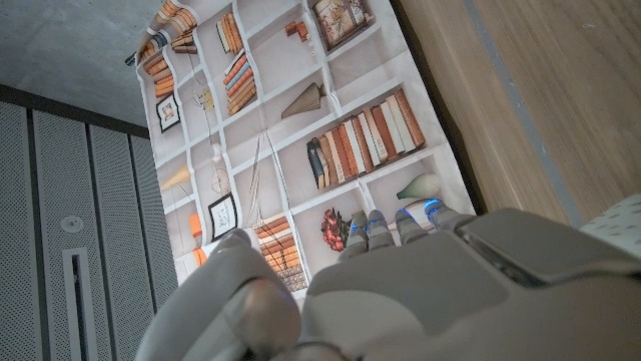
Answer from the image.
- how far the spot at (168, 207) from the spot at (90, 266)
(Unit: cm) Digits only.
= 68.6
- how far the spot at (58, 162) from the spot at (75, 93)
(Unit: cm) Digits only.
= 32.9
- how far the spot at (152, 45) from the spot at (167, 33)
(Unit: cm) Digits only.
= 8.1
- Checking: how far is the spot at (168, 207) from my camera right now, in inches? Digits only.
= 28.4
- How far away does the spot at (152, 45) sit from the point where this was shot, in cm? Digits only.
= 80.1
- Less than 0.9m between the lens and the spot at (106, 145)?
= no
